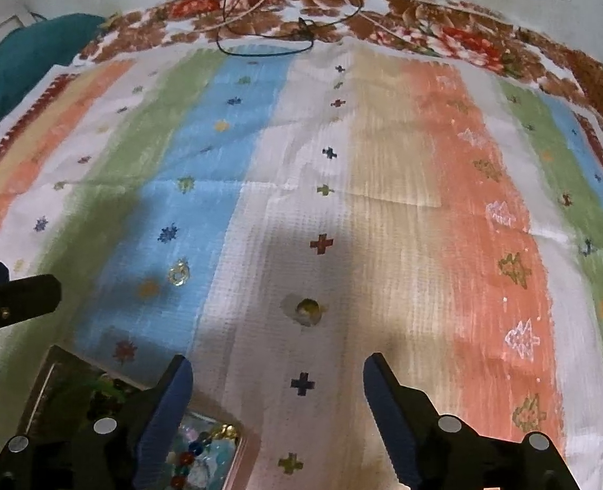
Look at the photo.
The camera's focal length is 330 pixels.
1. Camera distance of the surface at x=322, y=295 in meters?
approx. 0.244 meters
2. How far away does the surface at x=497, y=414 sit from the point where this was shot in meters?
approx. 0.187 meters
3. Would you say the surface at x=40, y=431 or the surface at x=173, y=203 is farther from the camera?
the surface at x=173, y=203
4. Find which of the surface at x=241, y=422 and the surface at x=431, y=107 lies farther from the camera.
the surface at x=431, y=107
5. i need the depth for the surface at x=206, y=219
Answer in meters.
approx. 0.291 meters
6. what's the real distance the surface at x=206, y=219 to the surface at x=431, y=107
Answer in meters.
approx. 0.347 meters
